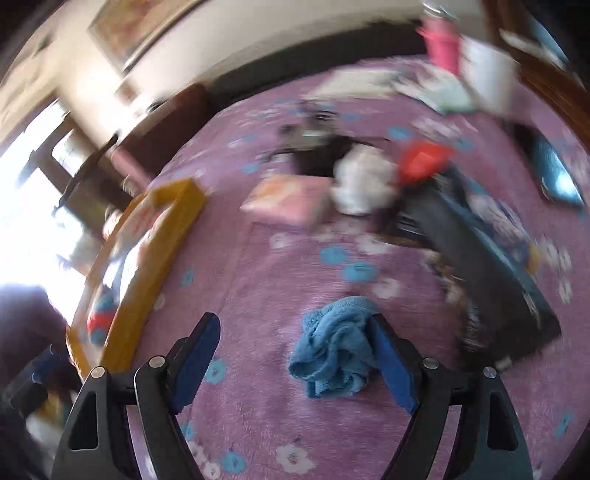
Give the depth of the surface at (x=362, y=245) relative to the camera. I need it in cm. Roughly is fine. Answer: 17
Does the surface at (x=330, y=126) or the surface at (x=203, y=343) sit farther from the camera? Answer: surface at (x=330, y=126)
Of the surface at (x=474, y=201) and the surface at (x=419, y=141), which has the smaller depth? Answer: surface at (x=474, y=201)
How far does the surface at (x=394, y=104) lie from the point of view of this shot in cm? Roughly is fine. Answer: 27
